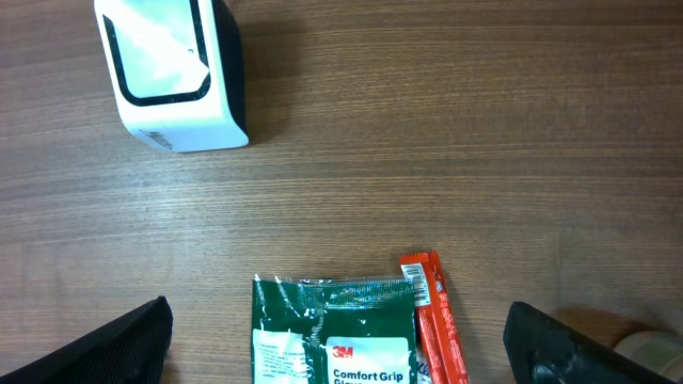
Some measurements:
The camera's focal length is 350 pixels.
> Depth reading at the spot at 315,132?
11.9 inches
> closer to camera: the spot at 454,255 or the spot at 69,37?
the spot at 454,255
> Range to the spot at 238,251?
11.9 inches
> Compare the depth of the spot at 433,361 and the spot at 267,235. Which is farther?
the spot at 267,235
